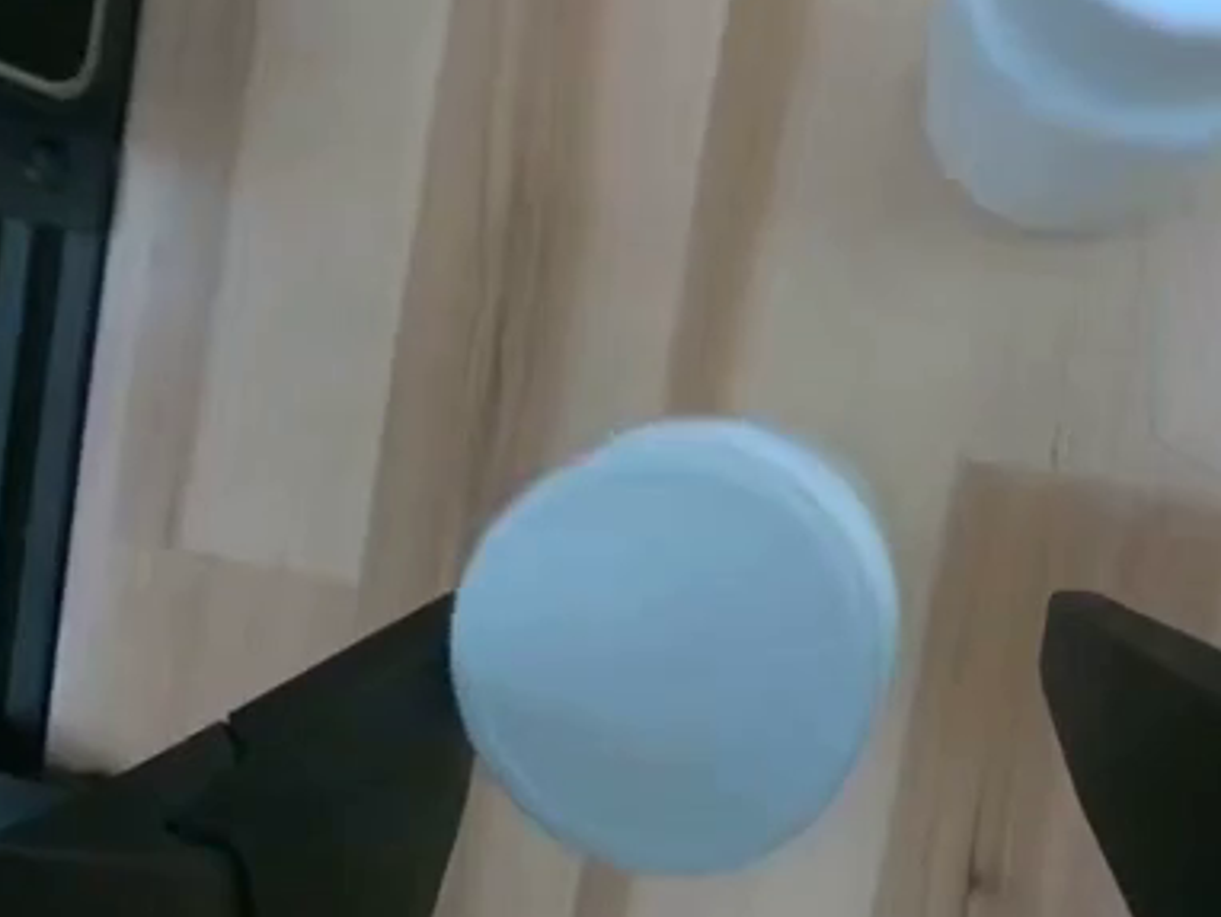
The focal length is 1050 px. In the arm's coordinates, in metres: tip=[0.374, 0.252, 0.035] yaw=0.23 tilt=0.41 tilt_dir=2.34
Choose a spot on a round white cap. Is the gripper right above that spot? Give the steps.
Round white cap: pixel (676, 618)
Going straight down, the gripper lands at: (772, 632)
Gap right in the picture ≈ -0.005 m
Gap up in the picture ≈ 0.005 m
Picture right, in the arm's axes = (cos(yaw), sin(yaw)) = (cos(0.23), sin(0.23)) = (0.974, 0.228)
Picture up, in the arm's axes = (-sin(yaw), cos(yaw)) = (-0.228, 0.974)
Move = gap right · picture right + gap up · picture up = -0.005 · (0.974, 0.228) + 0.005 · (-0.228, 0.974) = (-0.006, 0.004) m
Target = tip + move = (0.374, 0.252) + (-0.006, 0.004) = (0.368, 0.256) m
Length of the move = √((-0.006)² + 0.004²) = 0.007 m
Lined up (within 0.02 m)? 0.007 < 0.02, so yes
